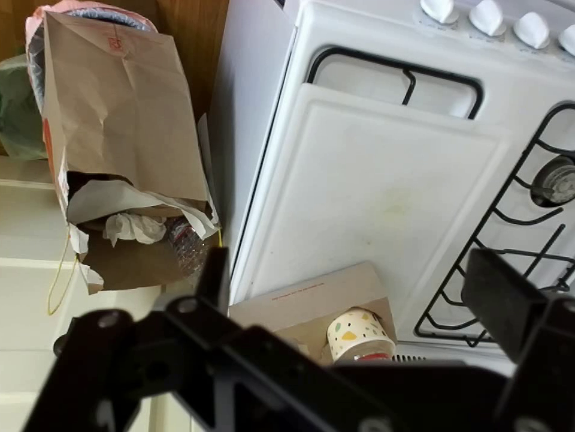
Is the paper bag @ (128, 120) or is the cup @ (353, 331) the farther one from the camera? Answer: The paper bag.
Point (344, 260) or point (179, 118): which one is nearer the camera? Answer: Point (344, 260).
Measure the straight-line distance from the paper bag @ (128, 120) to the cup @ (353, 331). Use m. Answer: Approximately 0.448m.
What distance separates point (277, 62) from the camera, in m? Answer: Approximately 0.495m.
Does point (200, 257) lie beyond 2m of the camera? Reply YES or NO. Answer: NO.
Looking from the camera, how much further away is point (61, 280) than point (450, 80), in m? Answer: Approximately 0.527m.
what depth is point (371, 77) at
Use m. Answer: Approximately 0.485m.
